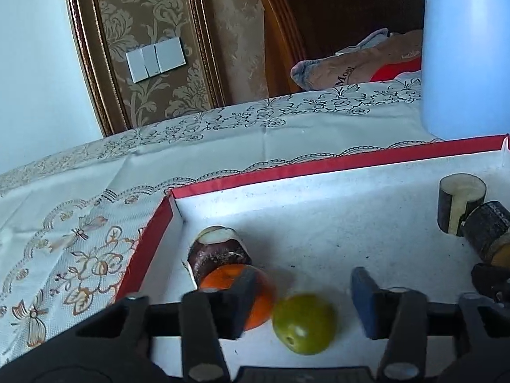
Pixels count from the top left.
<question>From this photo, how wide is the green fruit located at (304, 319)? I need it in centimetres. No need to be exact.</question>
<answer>That'd be about 3 centimetres.</answer>
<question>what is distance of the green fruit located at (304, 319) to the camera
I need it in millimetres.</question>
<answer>Looks like 154 millimetres.</answer>
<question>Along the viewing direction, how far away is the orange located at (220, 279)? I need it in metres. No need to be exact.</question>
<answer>About 0.18 metres from the camera.</answer>
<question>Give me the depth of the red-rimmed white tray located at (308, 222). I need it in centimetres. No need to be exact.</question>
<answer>The depth is 26 centimetres.</answer>
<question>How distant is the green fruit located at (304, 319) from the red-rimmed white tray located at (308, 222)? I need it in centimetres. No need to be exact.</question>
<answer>Roughly 11 centimetres.</answer>
